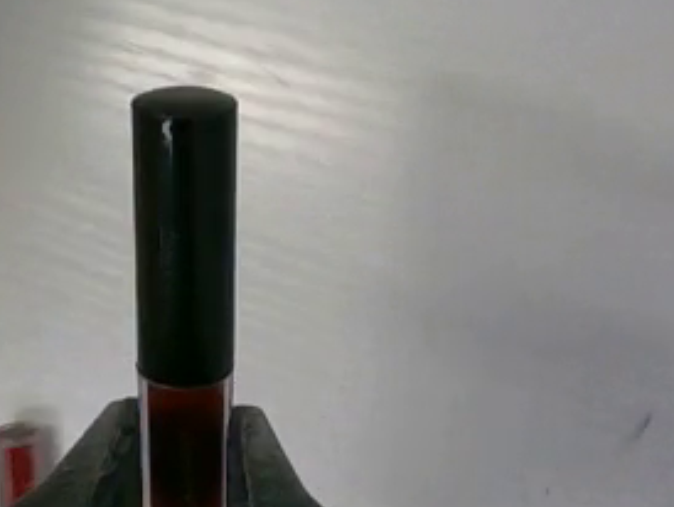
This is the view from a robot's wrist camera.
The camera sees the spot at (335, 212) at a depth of 9.4 inches.
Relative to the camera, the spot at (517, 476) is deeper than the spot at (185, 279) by 4.8 inches.
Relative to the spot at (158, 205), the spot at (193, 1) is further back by 4.7 inches.
